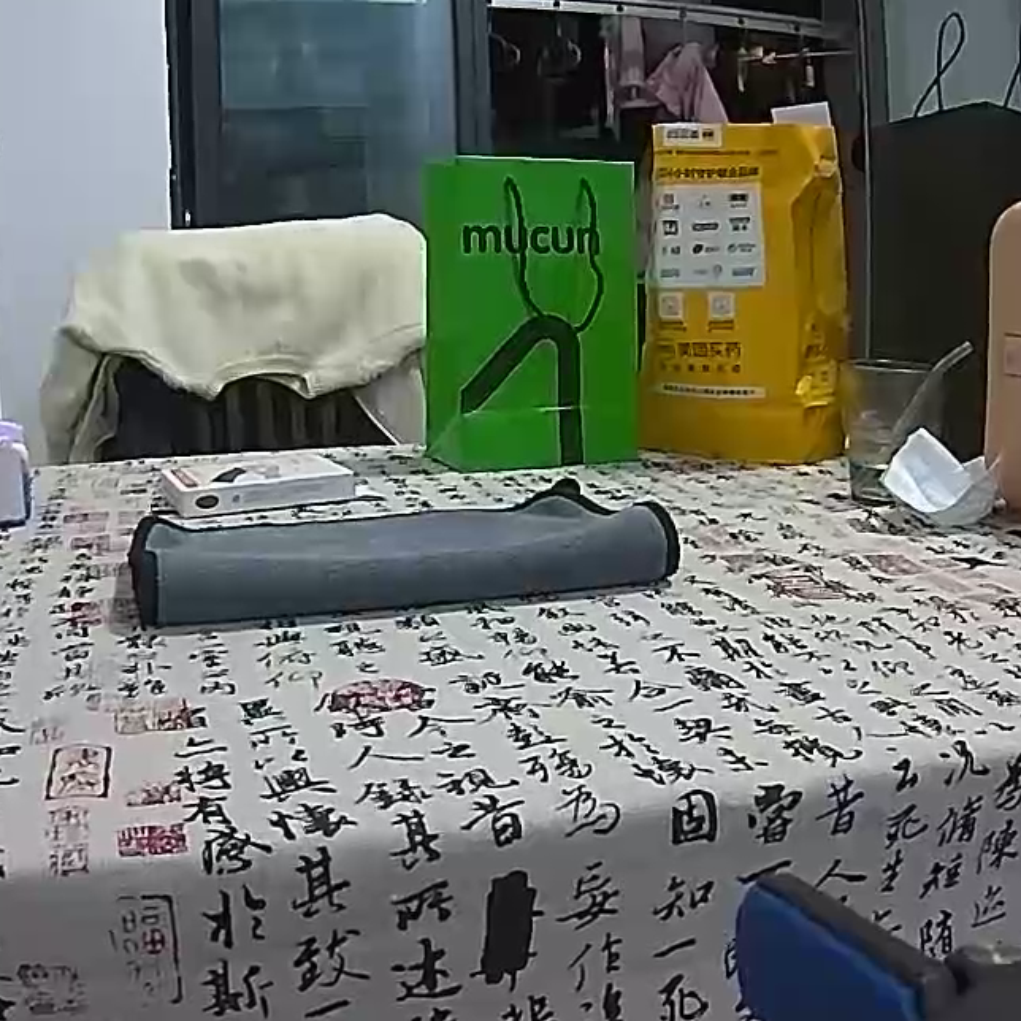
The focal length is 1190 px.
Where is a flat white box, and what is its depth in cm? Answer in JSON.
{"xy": [259, 485], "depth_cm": 86.2}
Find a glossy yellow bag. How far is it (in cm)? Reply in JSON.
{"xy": [742, 292], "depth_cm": 98.3}
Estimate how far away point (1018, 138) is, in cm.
78.9
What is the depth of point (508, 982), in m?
0.389
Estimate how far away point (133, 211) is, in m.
2.198
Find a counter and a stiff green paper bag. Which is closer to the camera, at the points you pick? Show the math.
Counter: at (528, 776), depth ≈ 41.1 cm
Stiff green paper bag: at (531, 311), depth ≈ 98.1 cm
Comparison: 41.1 < 98.1
Closer to the camera: counter
